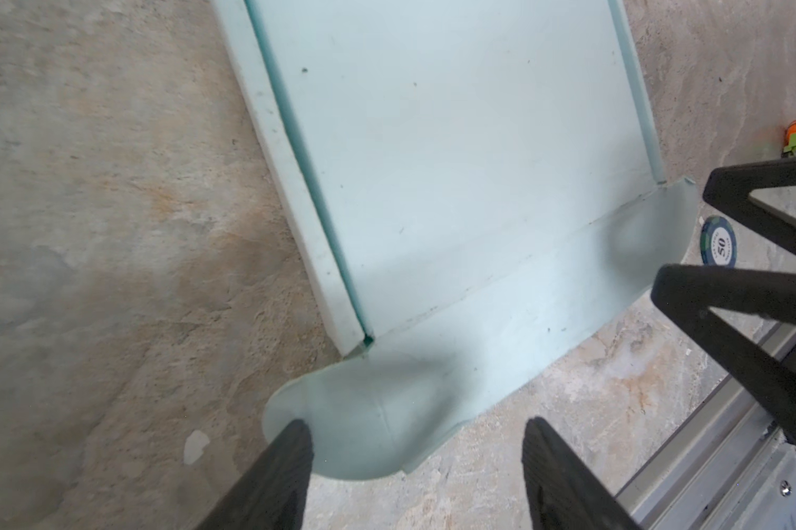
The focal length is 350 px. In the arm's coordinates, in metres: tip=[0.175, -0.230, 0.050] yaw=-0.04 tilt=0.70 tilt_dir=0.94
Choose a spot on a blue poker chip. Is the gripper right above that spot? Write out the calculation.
Blue poker chip: pixel (716, 230)
Where the gripper would land: (400, 426)
Error right in the image ≈ 0.255 m
Error up in the image ≈ 0.067 m
Image right, in the arm's axes = (cos(yaw), sin(yaw)) = (cos(-0.04), sin(-0.04)) = (0.999, -0.040)
Image up, in the arm's axes = (-sin(yaw), cos(yaw)) = (0.040, 0.999)
Move = error right * image right + error up * image up = 0.255 * (0.999, -0.040) + 0.067 * (0.040, 0.999) = (0.257, 0.057) m
Target = tip + move = (0.175, -0.230) + (0.257, 0.057) = (0.432, -0.173) m
Distance to move = sqrt(0.257^2 + 0.057^2) = 0.263 m
Lined up (within 0.02 m)? 0.263 >= 0.02, so no
